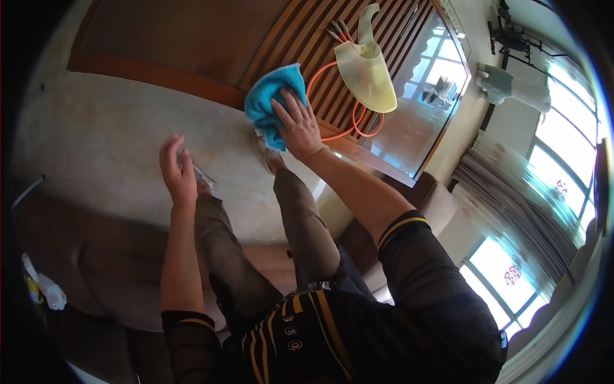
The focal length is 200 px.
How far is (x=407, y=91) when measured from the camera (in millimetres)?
2993

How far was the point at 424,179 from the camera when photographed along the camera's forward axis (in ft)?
3.57

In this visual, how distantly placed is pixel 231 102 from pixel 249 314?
491 mm

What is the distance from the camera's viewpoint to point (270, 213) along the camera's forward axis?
3.668 feet

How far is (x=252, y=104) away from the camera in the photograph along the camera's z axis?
0.33m

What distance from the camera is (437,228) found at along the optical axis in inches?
52.49

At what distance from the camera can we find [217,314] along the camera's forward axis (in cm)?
39.5

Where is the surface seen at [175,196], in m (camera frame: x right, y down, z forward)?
(-0.256, 0.018, 0.307)

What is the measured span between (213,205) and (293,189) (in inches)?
12.98

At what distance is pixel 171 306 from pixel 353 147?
0.58 meters

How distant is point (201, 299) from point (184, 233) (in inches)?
5.25

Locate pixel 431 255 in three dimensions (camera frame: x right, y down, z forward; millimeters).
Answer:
(150, 84, 200)

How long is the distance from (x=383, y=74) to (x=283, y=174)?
0.54 metres

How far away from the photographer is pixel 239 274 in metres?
0.47

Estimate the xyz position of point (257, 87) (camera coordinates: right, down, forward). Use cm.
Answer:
(-10.0, -18.7, 32.5)

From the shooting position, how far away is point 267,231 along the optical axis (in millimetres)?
1207

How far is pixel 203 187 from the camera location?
74.4cm

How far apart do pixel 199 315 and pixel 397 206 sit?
387 mm
